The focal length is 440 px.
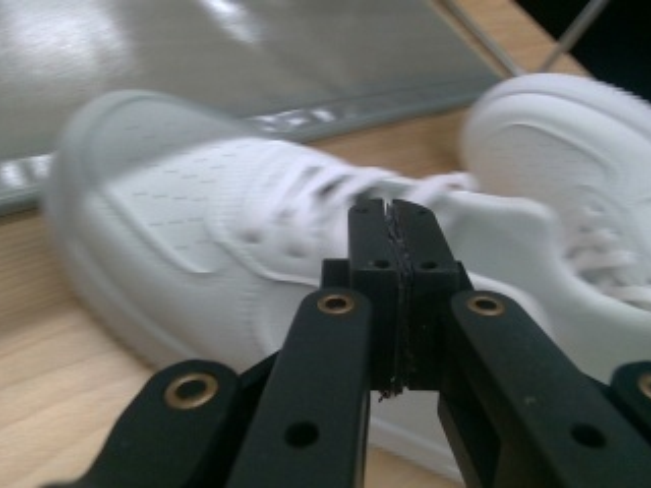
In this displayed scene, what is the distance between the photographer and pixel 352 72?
0.35 metres

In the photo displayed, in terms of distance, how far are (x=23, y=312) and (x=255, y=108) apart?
171 mm

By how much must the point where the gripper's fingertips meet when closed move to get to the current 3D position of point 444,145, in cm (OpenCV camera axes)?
(8.0, -7.3, 23.2)

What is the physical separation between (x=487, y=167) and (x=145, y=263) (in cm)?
21.5

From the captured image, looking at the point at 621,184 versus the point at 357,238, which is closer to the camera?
the point at 357,238

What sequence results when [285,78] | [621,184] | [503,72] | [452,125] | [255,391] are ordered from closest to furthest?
[255,391], [621,184], [285,78], [452,125], [503,72]

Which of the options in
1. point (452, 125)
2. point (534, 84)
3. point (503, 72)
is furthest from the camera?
point (503, 72)

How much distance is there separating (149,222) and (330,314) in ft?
0.36

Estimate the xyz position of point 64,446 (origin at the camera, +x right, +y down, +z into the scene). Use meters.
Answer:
(-0.093, 0.072, 0.163)

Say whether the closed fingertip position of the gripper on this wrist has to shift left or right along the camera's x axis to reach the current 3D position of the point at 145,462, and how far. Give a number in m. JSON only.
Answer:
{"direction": "left", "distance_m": 0.033}

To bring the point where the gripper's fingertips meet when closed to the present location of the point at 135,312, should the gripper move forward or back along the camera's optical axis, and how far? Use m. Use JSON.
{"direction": "forward", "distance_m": 0.063}

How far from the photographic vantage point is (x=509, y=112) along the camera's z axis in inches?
10.27

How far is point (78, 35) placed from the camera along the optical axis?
0.27 m

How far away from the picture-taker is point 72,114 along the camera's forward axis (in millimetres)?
238

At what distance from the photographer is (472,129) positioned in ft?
0.92

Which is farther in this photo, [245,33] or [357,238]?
[245,33]

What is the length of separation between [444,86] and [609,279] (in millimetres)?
224

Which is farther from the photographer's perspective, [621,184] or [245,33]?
[245,33]

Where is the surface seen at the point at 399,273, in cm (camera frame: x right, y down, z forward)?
(1.5, 0.6, 8.5)

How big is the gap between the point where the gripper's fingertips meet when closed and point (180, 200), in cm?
8.7

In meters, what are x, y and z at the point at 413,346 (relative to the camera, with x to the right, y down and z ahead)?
(0.018, 0.021, 0.087)

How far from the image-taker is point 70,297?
0.19 m

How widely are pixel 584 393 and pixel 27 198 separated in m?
0.23

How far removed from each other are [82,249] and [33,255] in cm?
4.0

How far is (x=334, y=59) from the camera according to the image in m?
0.35

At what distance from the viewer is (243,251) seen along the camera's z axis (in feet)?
0.49

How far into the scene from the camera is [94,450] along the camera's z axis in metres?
0.17
